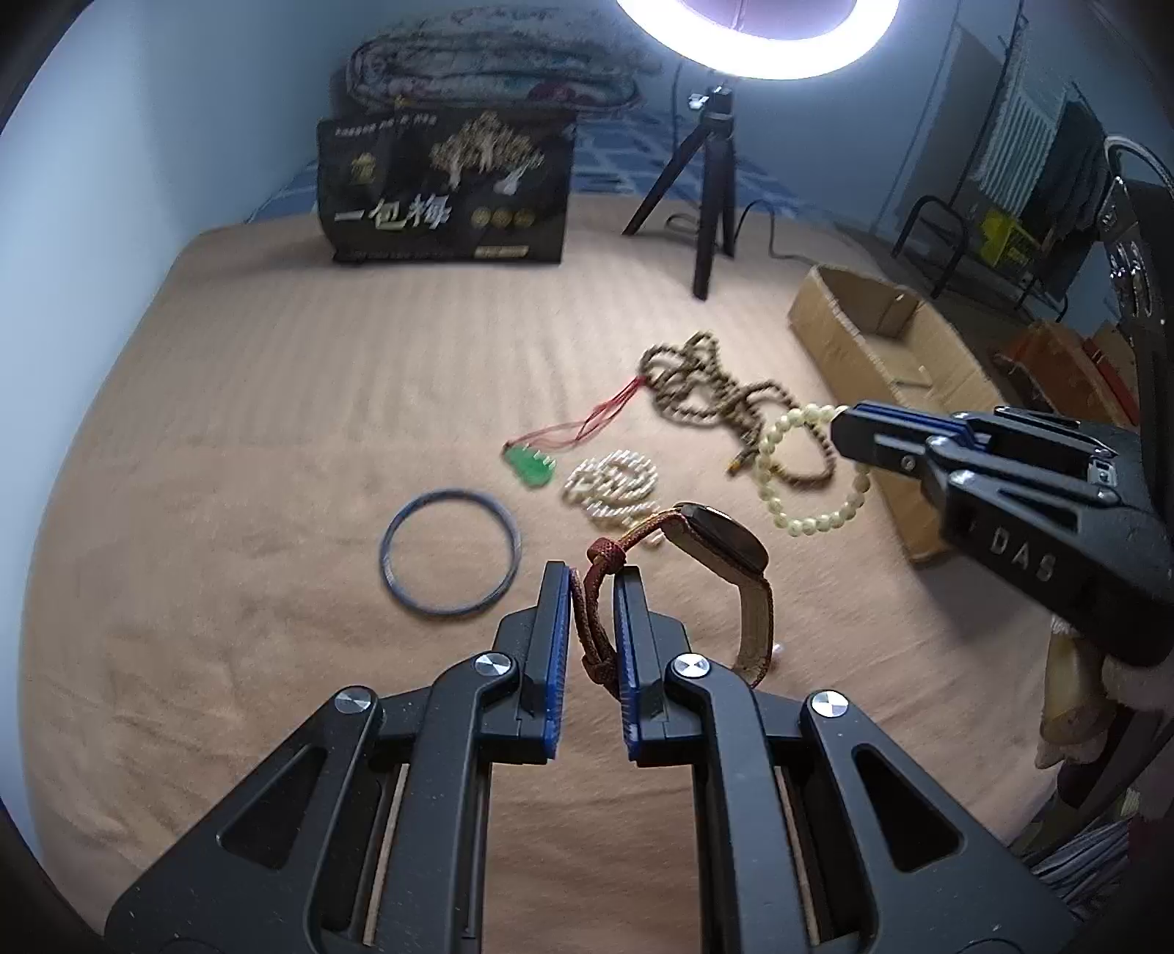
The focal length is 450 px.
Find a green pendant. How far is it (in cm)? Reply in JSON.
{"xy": [532, 465], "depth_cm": 25.0}
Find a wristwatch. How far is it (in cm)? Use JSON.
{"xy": [706, 534], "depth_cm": 11.8}
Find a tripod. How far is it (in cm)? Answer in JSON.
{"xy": [715, 127], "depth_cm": 30.7}
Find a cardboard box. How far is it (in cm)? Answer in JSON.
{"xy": [878, 343], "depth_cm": 38.3}
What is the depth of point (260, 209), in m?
0.49
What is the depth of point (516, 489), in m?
0.24
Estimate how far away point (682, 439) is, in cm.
27.7
